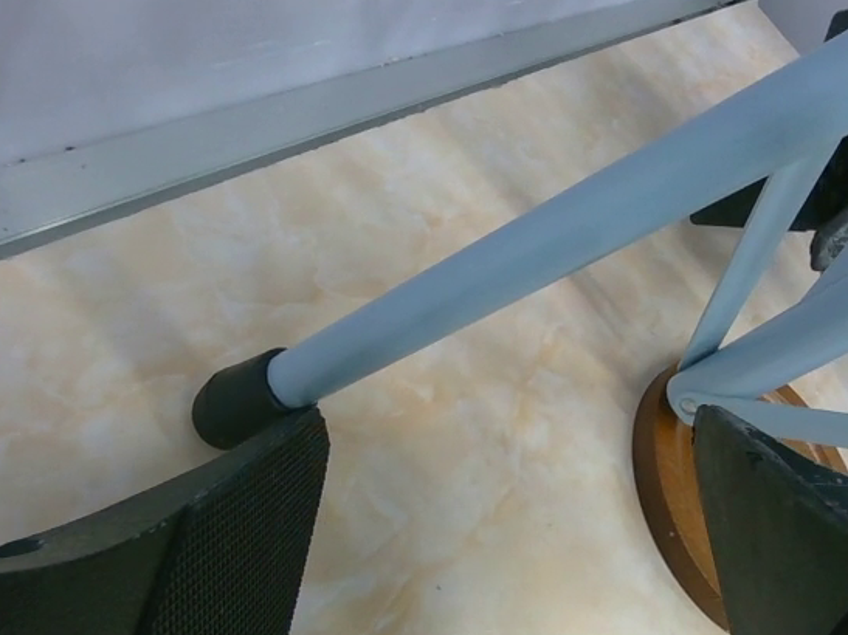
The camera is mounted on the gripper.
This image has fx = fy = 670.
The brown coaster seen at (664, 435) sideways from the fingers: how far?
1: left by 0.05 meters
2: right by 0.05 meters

2

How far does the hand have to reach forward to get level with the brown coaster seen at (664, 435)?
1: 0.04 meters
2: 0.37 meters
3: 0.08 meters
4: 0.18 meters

1

